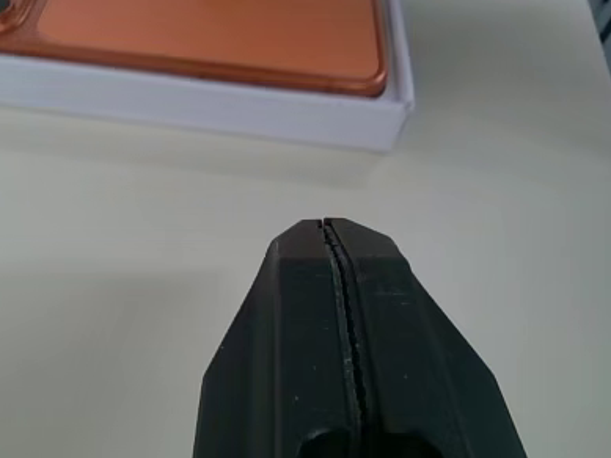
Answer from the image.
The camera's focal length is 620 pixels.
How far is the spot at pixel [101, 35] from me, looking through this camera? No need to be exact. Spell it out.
eighteen centimetres
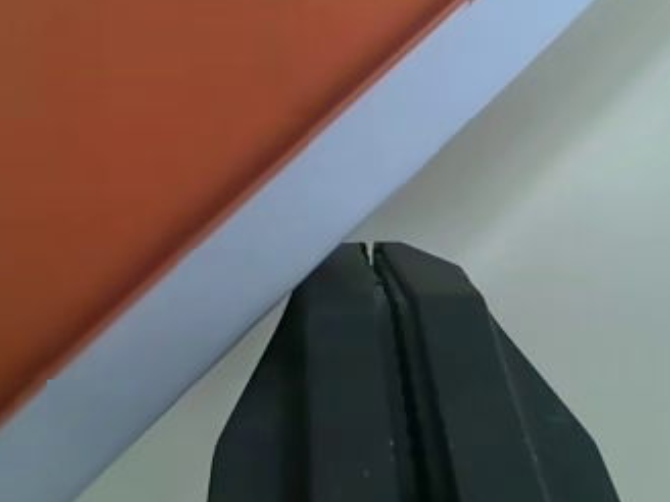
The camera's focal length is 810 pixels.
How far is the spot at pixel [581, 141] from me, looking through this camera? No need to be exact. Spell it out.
fourteen centimetres
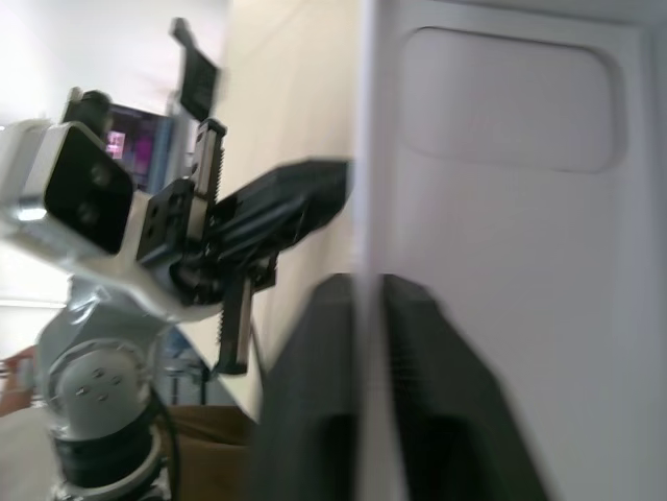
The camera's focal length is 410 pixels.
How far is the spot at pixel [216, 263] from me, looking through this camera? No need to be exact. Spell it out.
eighteen centimetres
